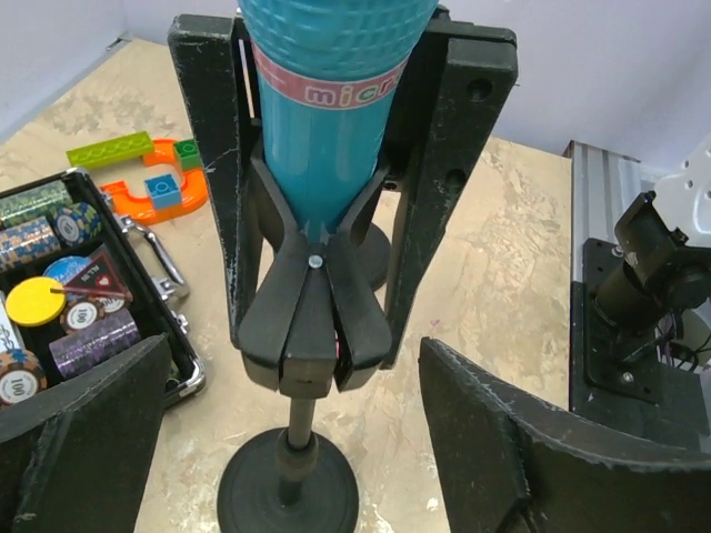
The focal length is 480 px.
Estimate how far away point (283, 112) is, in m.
0.119
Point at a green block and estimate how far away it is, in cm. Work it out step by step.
Position in the image: (120, 149)
Edge pixels: (70, 162), (152, 141)
Apparent size = sqrt((152 - 70)^2 + (162 - 141)^2) = 85 px
Real size ≈ 9.5 cm
Depth = focal length * real size / apparent size = 480 * 9.5 / 85 = 53.6 cm
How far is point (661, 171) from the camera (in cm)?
67.4
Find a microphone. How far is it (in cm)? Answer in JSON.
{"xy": [333, 44], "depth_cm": 9.7}
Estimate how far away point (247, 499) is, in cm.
35.8
